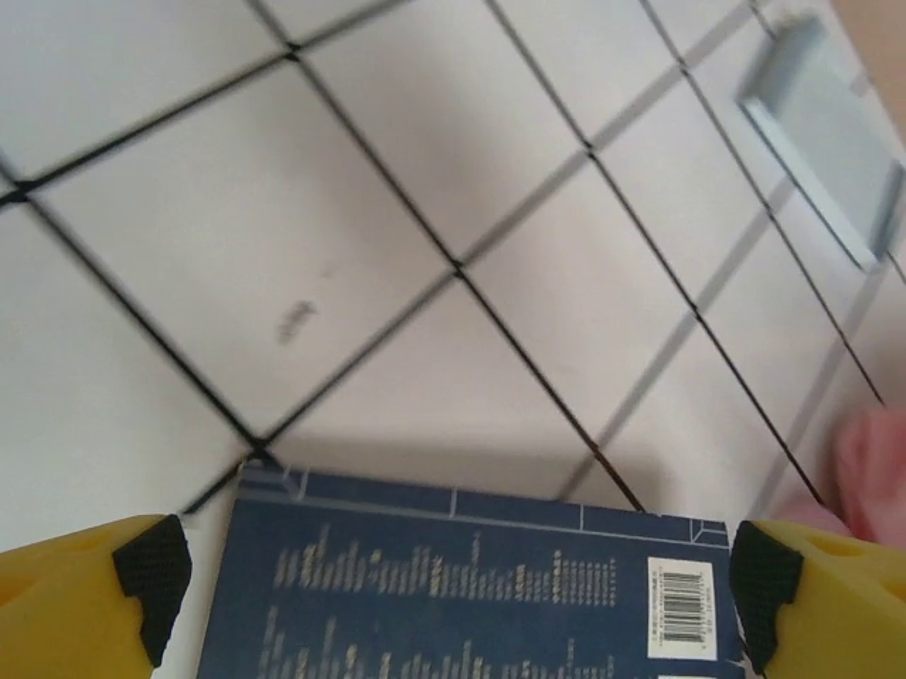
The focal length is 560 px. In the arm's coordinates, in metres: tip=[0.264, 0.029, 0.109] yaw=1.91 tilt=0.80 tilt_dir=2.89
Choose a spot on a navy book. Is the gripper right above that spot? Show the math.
Navy book: at (354, 579)
Going straight down, the gripper lands at: (312, 500)
Gap right in the image ≈ 0.013 m
Gap up in the image ≈ -0.023 m
Image right, in the arm's axes = (cos(yaw), sin(yaw)) = (cos(1.91), sin(1.91)) = (-0.333, 0.943)
Image up, in the arm's axes = (-sin(yaw), cos(yaw)) = (-0.943, -0.333)
Move = gap right * image right + gap up * image up = 0.013 * (-0.333, 0.943) + (-0.023) * (-0.943, -0.333) = (0.017, 0.020) m
Goal = tip + move = (0.264, 0.029) + (0.017, 0.020) = (0.281, 0.049) m
Distance to move = sqrt(0.017^2 + 0.020^2) = 0.026 m
Lined up (within 0.02 m)? 0.026 >= 0.02, so no
